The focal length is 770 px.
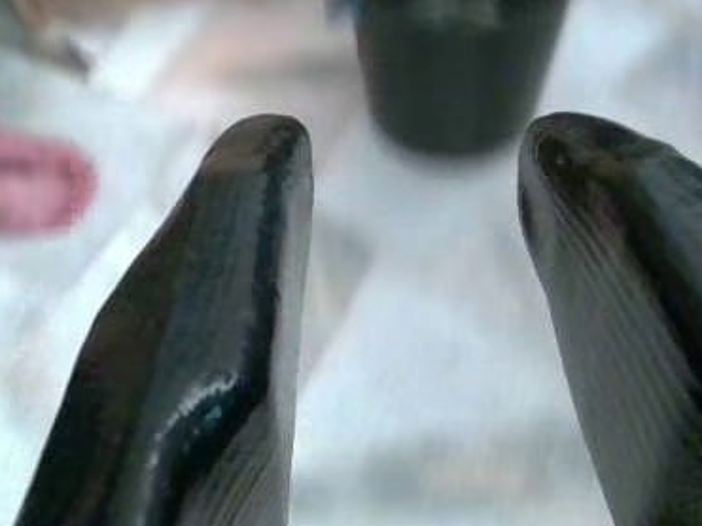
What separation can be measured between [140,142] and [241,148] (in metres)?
1.038

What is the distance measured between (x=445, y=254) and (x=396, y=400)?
191 millimetres

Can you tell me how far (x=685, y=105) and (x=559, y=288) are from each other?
40.70 inches

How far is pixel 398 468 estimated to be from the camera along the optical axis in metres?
0.802

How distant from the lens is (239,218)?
0.068 metres

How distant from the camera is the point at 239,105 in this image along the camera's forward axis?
1091 mm

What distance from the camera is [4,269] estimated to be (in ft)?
3.163

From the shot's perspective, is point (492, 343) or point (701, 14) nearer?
point (492, 343)

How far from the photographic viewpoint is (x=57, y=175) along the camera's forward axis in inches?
39.49

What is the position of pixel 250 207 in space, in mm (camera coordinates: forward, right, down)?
(69, -9, -5)

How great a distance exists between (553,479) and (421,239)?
30.8 cm

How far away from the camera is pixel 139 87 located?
44.64 inches

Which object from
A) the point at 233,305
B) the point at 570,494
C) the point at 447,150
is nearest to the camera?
the point at 233,305

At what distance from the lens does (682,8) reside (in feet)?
3.664

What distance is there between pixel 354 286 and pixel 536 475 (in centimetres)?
28.3

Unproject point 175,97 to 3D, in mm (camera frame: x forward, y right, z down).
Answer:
(1112, -263, -246)

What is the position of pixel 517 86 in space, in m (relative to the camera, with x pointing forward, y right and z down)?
(0.905, 0.196, -0.211)

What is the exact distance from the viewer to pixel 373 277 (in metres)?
0.922

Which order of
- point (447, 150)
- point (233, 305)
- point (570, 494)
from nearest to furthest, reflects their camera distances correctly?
point (233, 305) < point (570, 494) < point (447, 150)

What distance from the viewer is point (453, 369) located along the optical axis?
857 millimetres

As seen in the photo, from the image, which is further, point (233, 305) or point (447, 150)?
point (447, 150)

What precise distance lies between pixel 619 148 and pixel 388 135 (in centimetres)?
94.0
